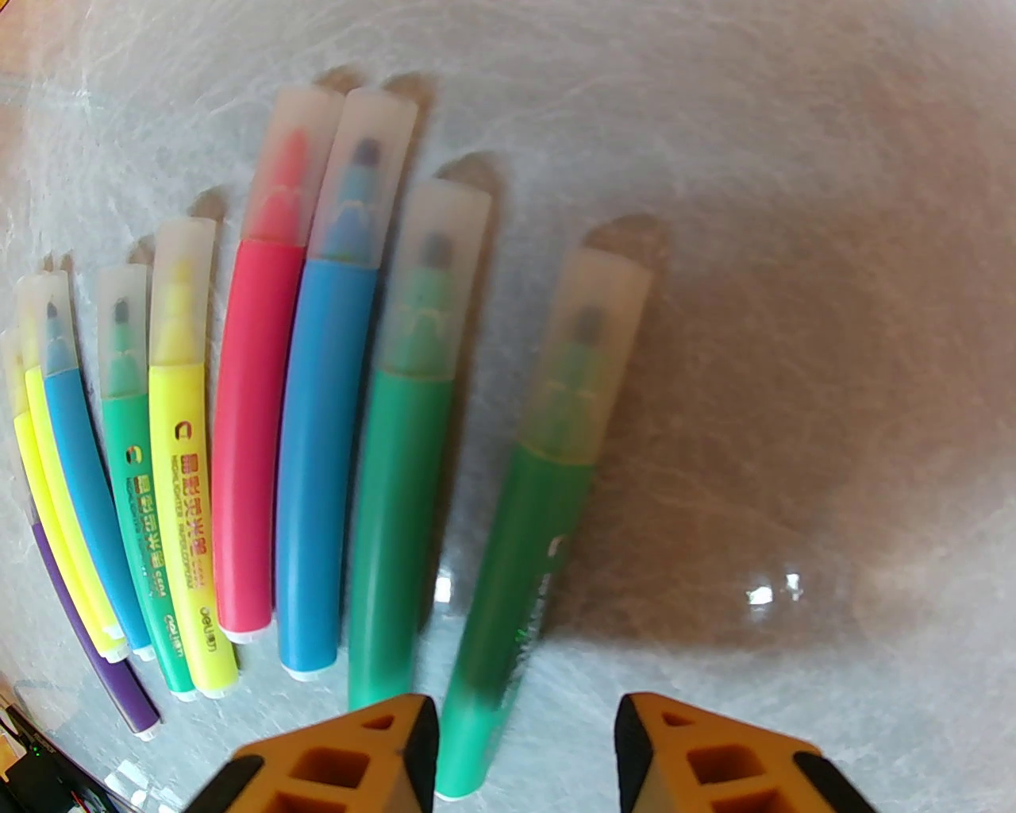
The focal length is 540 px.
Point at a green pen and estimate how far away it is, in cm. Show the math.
Pixel: (601, 292)
Edge pixels: (495, 516), (568, 537)
Apparent span = sqrt((568 - 495)^2 + (537 - 516)^2) = 76 px
Actual span: about 1.4 cm
Depth = focal length * actual span / apparent span = 540 * 1.4 / 76 = 9.9 cm
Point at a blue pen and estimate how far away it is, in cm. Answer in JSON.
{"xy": [375, 125], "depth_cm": 9.2}
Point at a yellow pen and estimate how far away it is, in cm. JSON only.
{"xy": [185, 241], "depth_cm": 10.5}
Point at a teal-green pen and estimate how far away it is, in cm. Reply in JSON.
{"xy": [121, 286], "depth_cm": 11.0}
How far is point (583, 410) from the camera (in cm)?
9.6
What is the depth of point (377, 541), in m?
0.101
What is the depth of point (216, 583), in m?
0.111
